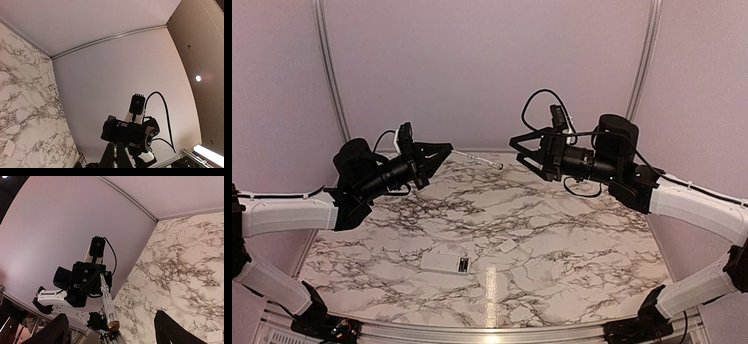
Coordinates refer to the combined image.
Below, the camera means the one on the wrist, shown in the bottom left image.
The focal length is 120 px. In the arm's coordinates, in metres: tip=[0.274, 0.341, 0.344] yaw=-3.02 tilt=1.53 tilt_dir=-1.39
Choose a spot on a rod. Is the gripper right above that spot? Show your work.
Rod: pixel (109, 306)
Going straight down, the gripper lands at: (208, 340)
Error right in the image: about -0.028 m
Error up in the image: about 0.040 m
Image right, in the arm's axes = (cos(yaw), sin(yaw)) = (cos(-3.02), sin(-3.02)) = (-0.993, -0.121)
Image up, in the arm's axes = (-sin(yaw), cos(yaw)) = (0.121, -0.993)
Move = error right * image right + error up * image up = -0.028 * (-0.993, -0.121) + 0.040 * (0.121, -0.993) = (0.033, -0.036) m
New position = tip + move = (0.274, 0.341) + (0.033, -0.036) = (0.307, 0.305) m
Length of the move = sqrt(0.033^2 + (-0.036)^2) = 0.049 m
Lined up (within 0.02 m)? 0.049 >= 0.02, so no
